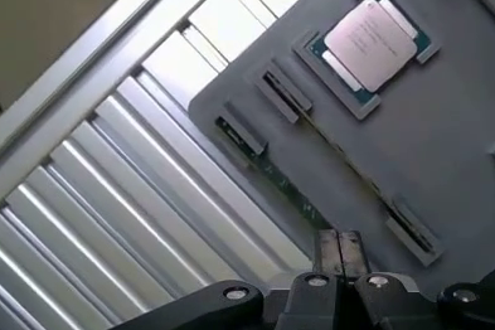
breadth of the square silver processor located at column 372, row 44	4.3 centimeters
the square silver processor located at column 372, row 44 camera depth	27.8 centimeters
